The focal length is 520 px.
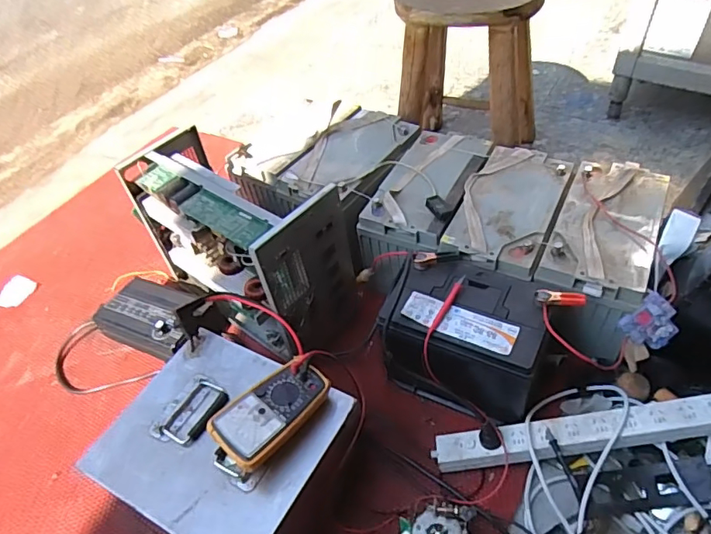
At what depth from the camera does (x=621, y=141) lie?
4.608ft

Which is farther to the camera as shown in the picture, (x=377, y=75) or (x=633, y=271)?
(x=377, y=75)

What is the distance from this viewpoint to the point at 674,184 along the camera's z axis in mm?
1246

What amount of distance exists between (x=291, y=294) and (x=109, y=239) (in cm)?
64.4

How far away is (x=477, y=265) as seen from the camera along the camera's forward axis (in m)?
0.88

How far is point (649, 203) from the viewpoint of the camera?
0.92 meters

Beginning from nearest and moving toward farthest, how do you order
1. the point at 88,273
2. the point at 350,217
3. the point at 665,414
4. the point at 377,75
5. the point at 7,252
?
the point at 665,414
the point at 350,217
the point at 88,273
the point at 7,252
the point at 377,75

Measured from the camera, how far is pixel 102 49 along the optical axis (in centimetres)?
229.5

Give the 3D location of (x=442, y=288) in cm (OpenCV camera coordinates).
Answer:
(14.2, 3.5, 84.8)

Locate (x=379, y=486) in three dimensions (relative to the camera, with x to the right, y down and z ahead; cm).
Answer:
(3.9, 34.7, 82.7)

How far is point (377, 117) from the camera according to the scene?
1203 mm

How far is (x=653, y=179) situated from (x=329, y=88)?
3.692ft

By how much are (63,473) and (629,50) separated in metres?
1.61

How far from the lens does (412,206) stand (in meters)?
0.97

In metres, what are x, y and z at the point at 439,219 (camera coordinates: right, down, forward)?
(0.152, -0.086, 0.938)

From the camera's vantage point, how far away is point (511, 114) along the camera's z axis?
3.726ft

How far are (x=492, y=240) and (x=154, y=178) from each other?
0.62 metres

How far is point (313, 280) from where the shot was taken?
0.92 metres

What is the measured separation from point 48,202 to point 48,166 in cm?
20.0

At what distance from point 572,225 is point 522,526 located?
1.615 ft

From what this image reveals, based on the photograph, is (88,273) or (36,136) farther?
(36,136)

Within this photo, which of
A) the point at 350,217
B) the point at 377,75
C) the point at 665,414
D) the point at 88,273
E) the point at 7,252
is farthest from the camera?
the point at 377,75

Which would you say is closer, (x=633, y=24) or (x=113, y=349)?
(x=113, y=349)
